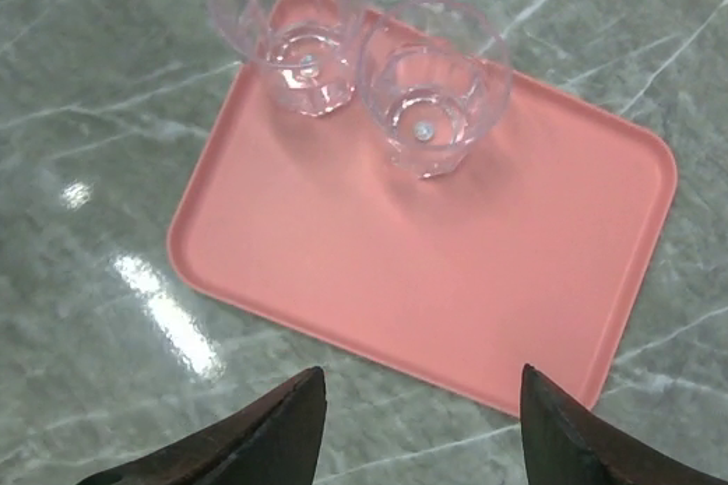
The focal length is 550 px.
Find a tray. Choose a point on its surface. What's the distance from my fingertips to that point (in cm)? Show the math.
Where the fingertips would meet: pixel (419, 381), depth ≈ 14.9 cm
Tray: pixel (499, 266), depth ≈ 38.3 cm
Ahead = object depth - fingertip depth = 38.3 - 14.9 = 23.4 cm
Right of the fingertips ≈ 4.7 cm
Down from the fingertips ≈ -5.1 cm
Total distance = sqrt(ahead^2 + right^2 + down^2) = sqrt(23.4^2 + 4.7^2 + (-5.1)^2) = 24.4 cm
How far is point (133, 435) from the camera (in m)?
0.361
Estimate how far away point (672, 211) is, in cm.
39.9
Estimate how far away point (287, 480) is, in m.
0.113
